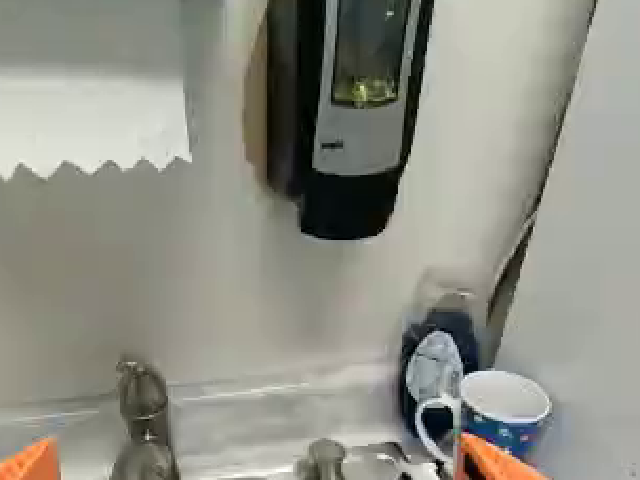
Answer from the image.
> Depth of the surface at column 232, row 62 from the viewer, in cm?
48.2 cm
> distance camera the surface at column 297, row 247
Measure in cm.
57.0 cm
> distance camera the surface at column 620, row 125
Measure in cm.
47.5 cm
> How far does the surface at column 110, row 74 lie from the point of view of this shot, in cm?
28.8 cm
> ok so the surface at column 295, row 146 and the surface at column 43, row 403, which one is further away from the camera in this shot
The surface at column 43, row 403
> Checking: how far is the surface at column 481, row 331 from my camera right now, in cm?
61.4 cm
